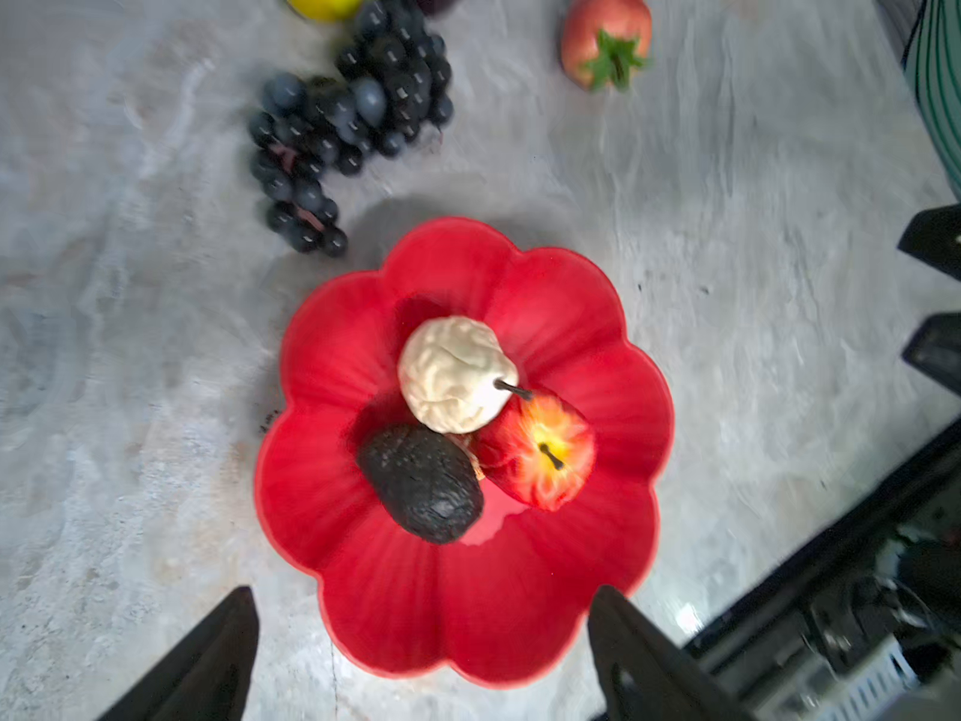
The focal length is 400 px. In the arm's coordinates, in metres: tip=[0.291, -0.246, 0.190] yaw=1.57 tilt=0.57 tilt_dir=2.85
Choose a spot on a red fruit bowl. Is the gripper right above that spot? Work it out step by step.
Red fruit bowl: at (481, 604)
Going straight down, the gripper lands at: (380, 480)
Gap right in the image ≈ 0.066 m
Gap up in the image ≈ -0.079 m
Image right, in the arm's axes = (cos(yaw), sin(yaw)) = (cos(1.57), sin(1.57)) = (0.001, 1.000)
Image up, in the arm's axes = (-sin(yaw), cos(yaw)) = (-1.000, 0.001)
Move = gap right * image right + gap up * image up = 0.066 * (0.001, 1.000) + (-0.079) * (-1.000, 0.001) = (0.079, 0.066) m
Goal = tip + move = (0.291, -0.246) + (0.079, 0.066) = (0.370, -0.180) m
Distance to move = sqrt(0.079^2 + 0.066^2) = 0.103 m
Lined up (within 0.02 m)? 0.103 >= 0.02, so no
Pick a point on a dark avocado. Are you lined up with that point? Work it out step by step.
Dark avocado: at (417, 469)
Going straight down, the gripper lands at: (380, 480)
Gap right in the image ≈ 0.020 m
Gap up in the image ≈ 0.006 m
Image right, in the arm's axes = (cos(yaw), sin(yaw)) = (cos(1.57), sin(1.57)) = (0.001, 1.000)
Image up, in the arm's axes = (-sin(yaw), cos(yaw)) = (-1.000, 0.001)
Move = gap right * image right + gap up * image up = 0.020 * (0.001, 1.000) + 0.006 * (-1.000, 0.001) = (-0.006, 0.020) m
Goal = tip + move = (0.291, -0.246) + (-0.006, 0.020) = (0.285, -0.226) m
Distance to move = sqrt((-0.006)^2 + 0.020^2) = 0.021 m
Lined up (within 0.02 m)? 0.021 >= 0.02, so no
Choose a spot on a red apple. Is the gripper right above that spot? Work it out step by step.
Red apple: at (537, 444)
Going straight down, the gripper lands at: (380, 480)
Gap right in the image ≈ 0.086 m
Gap up in the image ≈ 0.019 m
Image right, in the arm's axes = (cos(yaw), sin(yaw)) = (cos(1.57), sin(1.57)) = (0.001, 1.000)
Image up, in the arm's axes = (-sin(yaw), cos(yaw)) = (-1.000, 0.001)
Move = gap right * image right + gap up * image up = 0.086 * (0.001, 1.000) + 0.019 * (-1.000, 0.001) = (-0.019, 0.086) m
Goal = tip + move = (0.291, -0.246) + (-0.019, 0.086) = (0.272, -0.160) m
Distance to move = sqrt((-0.019)^2 + 0.086^2) = 0.088 m
Lined up (within 0.02 m)? 0.088 >= 0.02, so no
